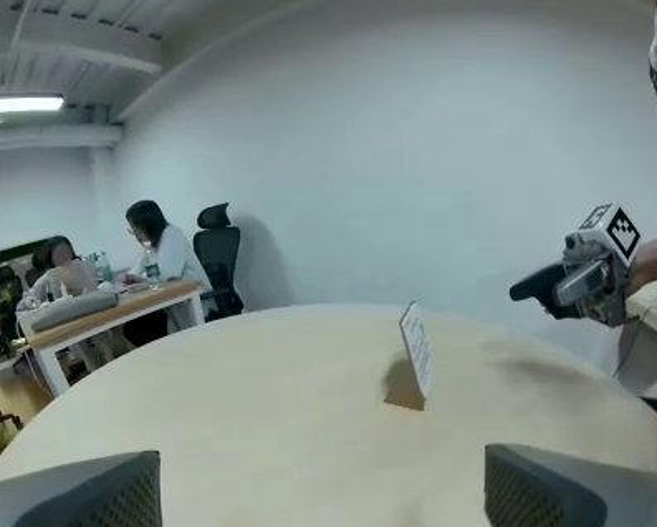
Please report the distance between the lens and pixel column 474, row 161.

123.8 cm from the camera.

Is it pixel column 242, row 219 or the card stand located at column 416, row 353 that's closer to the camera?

It's the card stand located at column 416, row 353.

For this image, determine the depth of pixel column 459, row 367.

Around 35.9 cm.

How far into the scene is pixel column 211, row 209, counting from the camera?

About 178.1 cm.

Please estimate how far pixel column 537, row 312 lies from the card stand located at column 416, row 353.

Close to 141.7 cm.

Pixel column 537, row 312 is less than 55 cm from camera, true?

no

